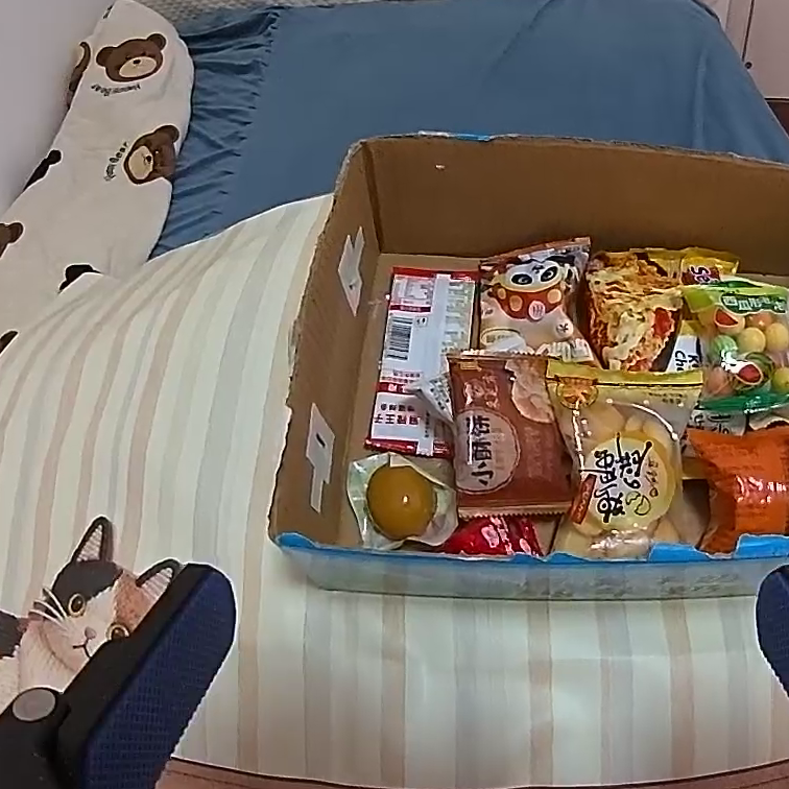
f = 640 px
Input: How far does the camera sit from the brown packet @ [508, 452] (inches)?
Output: I'd estimate 13.2 in.
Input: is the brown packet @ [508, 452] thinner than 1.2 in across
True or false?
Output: false
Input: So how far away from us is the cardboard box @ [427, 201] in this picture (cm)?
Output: Somewhere near 41.0 cm.
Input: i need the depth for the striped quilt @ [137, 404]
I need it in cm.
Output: It's about 39.6 cm away.
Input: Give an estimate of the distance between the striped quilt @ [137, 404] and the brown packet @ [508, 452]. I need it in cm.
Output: Looks like 26.3 cm.
